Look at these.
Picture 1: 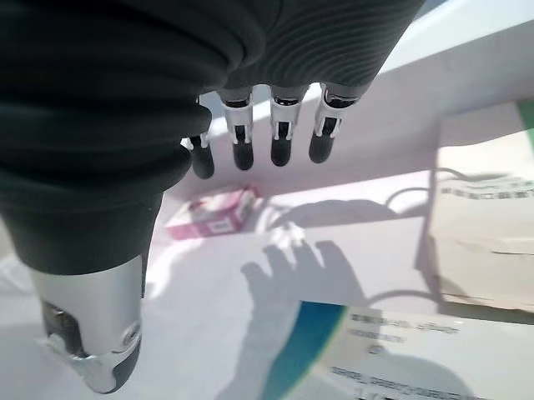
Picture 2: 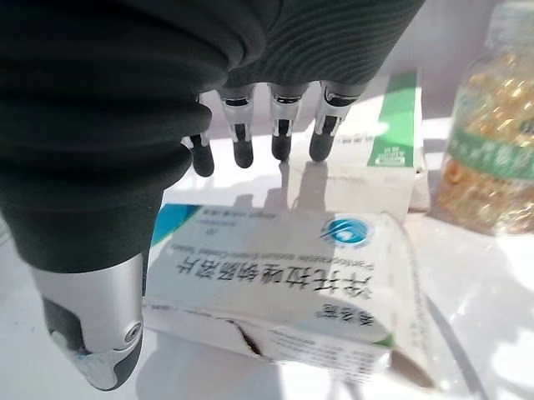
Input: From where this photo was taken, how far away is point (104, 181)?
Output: 1.9 in.
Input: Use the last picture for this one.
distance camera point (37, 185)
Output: 1.8 in.
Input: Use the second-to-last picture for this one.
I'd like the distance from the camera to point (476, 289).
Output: 5.3 in.
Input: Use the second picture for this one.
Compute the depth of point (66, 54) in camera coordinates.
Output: 1.5 in.
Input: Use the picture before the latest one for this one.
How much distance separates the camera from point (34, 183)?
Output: 1.8 in.
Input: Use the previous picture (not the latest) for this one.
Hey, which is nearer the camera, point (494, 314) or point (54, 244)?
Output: Point (54, 244).
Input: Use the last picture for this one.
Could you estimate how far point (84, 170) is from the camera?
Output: 1.9 in.
